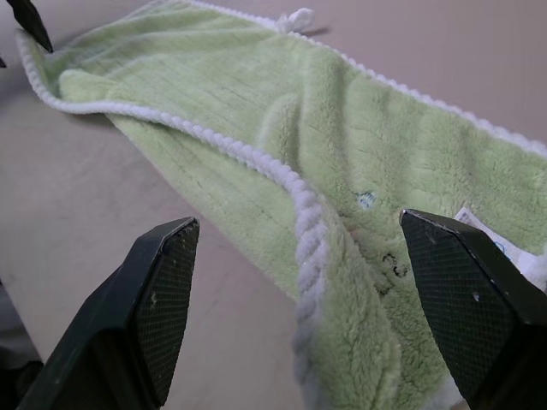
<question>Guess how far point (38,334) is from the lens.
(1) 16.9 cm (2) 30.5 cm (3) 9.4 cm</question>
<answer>(1)</answer>
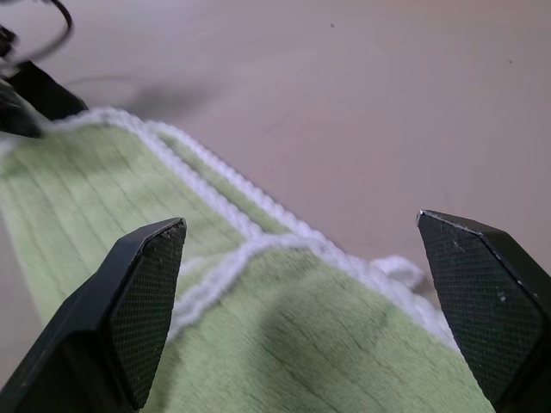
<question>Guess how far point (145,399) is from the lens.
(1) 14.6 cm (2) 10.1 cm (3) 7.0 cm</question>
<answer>(3)</answer>
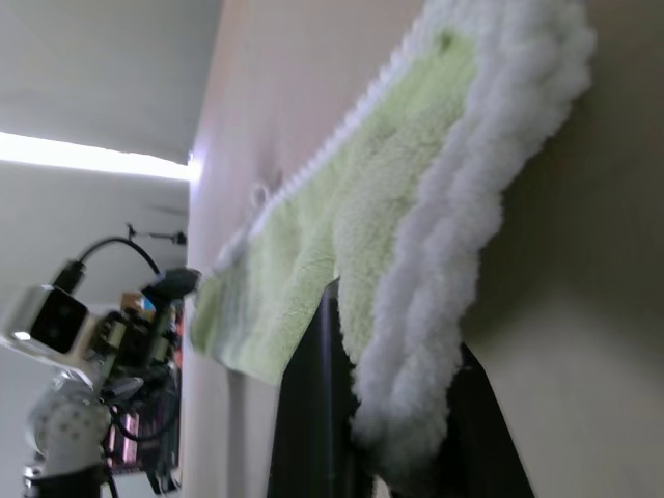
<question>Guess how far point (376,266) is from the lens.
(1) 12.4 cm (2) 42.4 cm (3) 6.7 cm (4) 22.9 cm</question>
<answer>(3)</answer>
